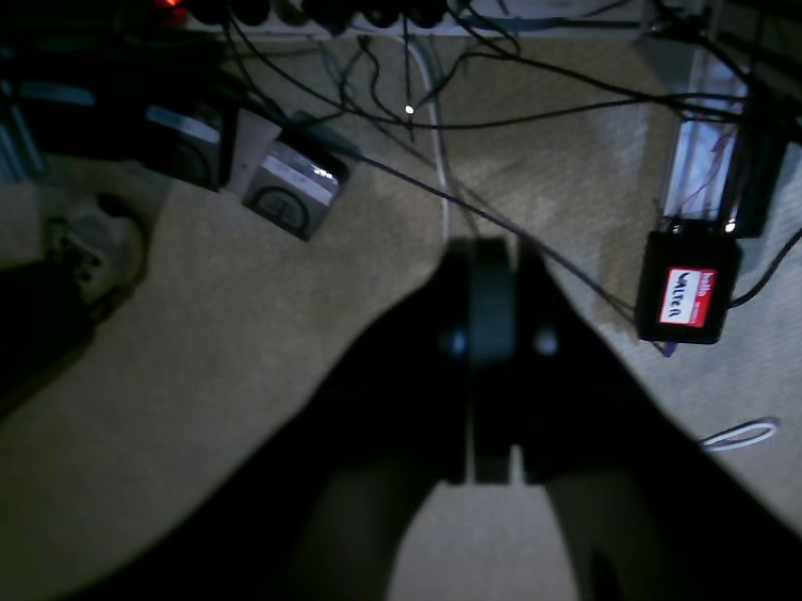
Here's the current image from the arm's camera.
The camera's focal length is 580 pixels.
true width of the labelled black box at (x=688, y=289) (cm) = 9.1
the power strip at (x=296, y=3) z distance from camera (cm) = 47.8
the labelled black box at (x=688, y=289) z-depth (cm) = 57.8
